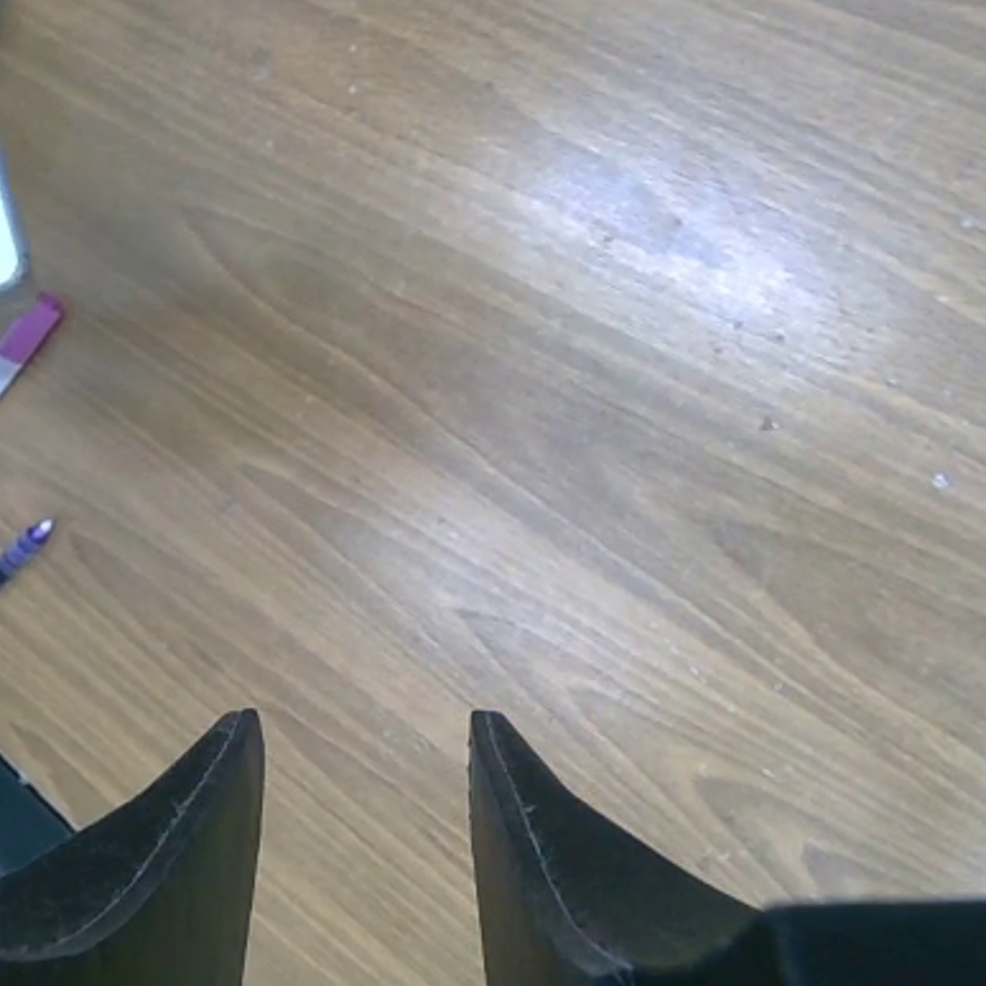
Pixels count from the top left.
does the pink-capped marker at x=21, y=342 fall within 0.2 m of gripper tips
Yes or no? no
